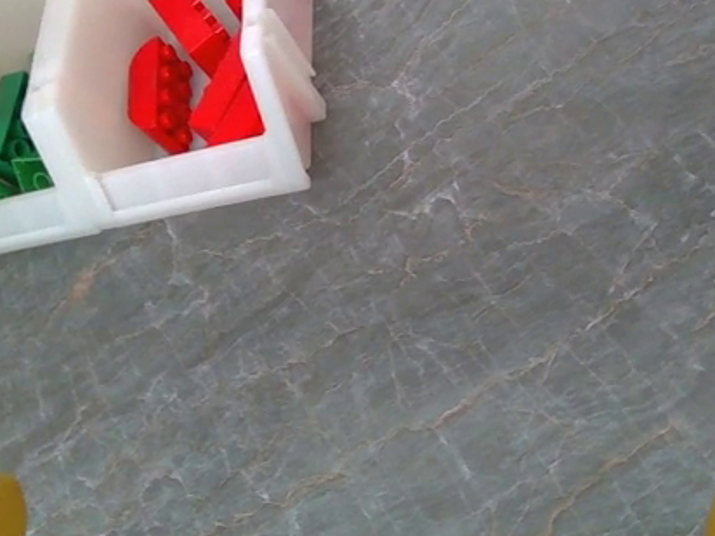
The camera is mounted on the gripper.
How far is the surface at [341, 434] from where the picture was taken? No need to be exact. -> About 0.30 meters
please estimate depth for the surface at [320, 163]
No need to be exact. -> About 0.35 meters
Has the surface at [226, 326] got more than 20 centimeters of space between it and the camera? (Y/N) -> Y
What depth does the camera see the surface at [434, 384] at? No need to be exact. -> About 0.29 meters
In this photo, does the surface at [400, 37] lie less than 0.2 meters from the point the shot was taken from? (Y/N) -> N
